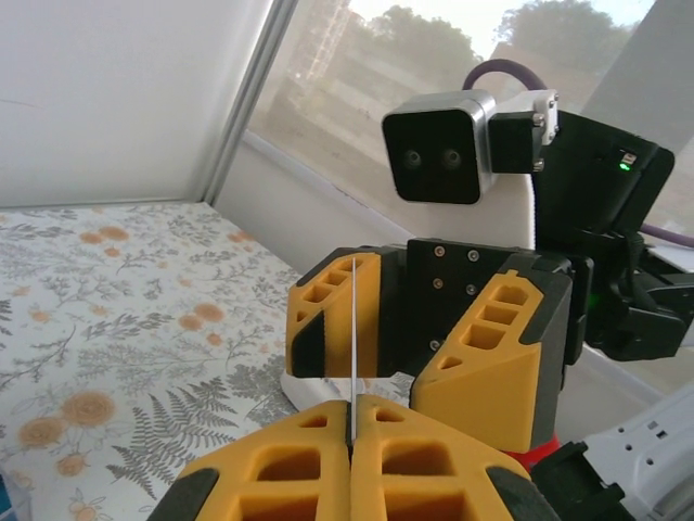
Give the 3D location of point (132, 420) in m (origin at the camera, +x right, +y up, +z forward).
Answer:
(-0.195, -0.148, 0.393)

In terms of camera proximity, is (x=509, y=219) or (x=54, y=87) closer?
(x=509, y=219)

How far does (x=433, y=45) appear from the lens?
0.75 meters

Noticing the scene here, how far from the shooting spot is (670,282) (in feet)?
0.84

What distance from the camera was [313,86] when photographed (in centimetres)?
85.4

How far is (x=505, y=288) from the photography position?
148 millimetres

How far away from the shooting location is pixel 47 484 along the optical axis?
315 mm

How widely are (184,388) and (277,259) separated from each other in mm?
396

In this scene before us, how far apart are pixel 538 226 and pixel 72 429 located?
1.292 feet

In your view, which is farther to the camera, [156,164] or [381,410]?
[156,164]

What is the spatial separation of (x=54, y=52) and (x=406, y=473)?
70.0 cm

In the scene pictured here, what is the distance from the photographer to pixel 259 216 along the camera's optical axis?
96.0 centimetres

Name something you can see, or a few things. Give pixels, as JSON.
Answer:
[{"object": "card", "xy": [354, 326]}]

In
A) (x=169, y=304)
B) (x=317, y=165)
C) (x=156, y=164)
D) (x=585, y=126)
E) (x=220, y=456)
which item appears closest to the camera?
(x=220, y=456)

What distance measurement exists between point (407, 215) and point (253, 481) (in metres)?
0.78

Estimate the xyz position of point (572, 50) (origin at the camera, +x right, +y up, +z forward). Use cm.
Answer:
(36.5, 33.4, 67.2)

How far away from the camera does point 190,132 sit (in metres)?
0.84

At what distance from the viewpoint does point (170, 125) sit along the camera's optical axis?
2.586 ft
